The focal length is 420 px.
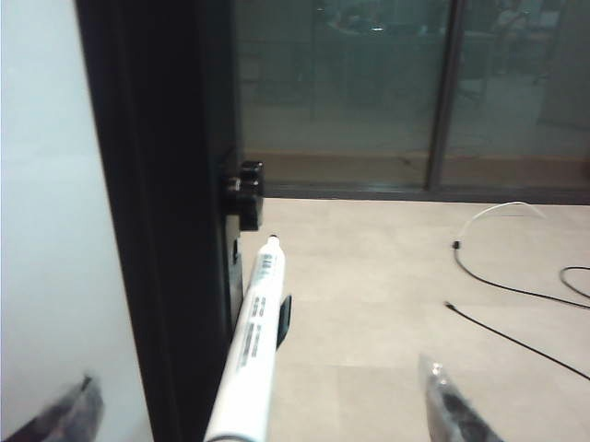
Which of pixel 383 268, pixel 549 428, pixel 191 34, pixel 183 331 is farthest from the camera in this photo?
pixel 383 268

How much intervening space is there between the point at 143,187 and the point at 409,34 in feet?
6.647

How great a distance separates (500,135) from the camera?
2.120 metres

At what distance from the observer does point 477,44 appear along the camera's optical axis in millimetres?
1919

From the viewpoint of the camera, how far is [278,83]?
1.959m

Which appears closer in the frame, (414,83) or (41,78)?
(41,78)

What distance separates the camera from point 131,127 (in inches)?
4.24

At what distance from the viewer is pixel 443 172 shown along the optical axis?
2.199m

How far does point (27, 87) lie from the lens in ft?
0.375

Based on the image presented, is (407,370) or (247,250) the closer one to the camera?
(407,370)

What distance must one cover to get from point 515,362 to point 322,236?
90.3 centimetres

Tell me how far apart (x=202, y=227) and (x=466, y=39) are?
2.118m

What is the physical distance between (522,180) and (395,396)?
1590 mm

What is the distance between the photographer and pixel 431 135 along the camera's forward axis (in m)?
2.102

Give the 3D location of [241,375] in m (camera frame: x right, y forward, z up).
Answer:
(-0.017, 0.119, -0.044)

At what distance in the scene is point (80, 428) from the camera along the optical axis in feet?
0.294

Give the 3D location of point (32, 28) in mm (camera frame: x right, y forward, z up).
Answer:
(-69, 108, 49)

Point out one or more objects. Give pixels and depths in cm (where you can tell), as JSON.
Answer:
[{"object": "black knob", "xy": [244, 193], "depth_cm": 12.4}, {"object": "pen", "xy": [256, 342], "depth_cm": 13.3}, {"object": "glass wall", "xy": [369, 83]}, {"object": "small black shelf clip", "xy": [284, 319], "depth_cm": 15.3}]
